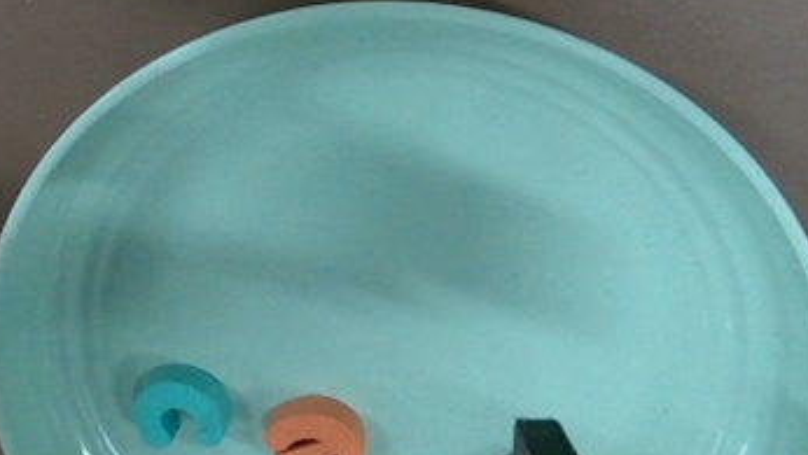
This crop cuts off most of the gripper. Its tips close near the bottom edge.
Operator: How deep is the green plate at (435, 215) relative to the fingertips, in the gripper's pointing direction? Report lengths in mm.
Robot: ~56mm
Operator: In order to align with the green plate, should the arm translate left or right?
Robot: right
